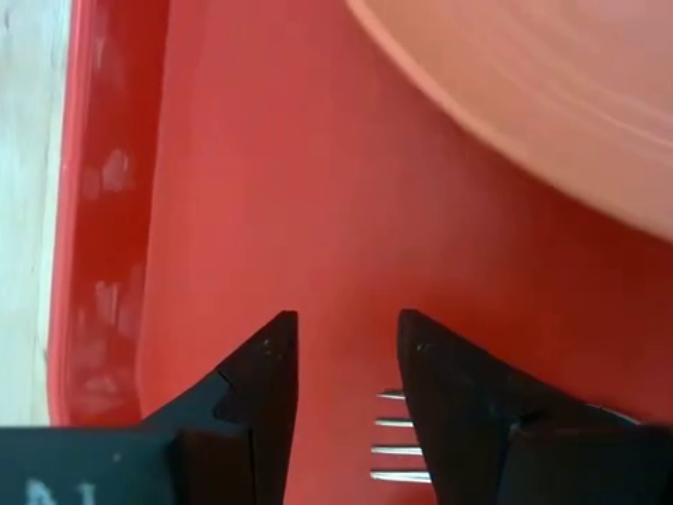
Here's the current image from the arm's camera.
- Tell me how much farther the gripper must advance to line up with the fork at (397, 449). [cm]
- 0.9 cm or so.
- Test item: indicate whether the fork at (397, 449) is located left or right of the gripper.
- Looks like right.
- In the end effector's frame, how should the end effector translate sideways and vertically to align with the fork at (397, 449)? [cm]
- The gripper should go 1.5 cm to the right and 4.4 cm down.
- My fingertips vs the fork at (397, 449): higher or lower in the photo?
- The fingertips are higher in the photo.
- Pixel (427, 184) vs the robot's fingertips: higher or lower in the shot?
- Pixel (427, 184) is higher in the shot.
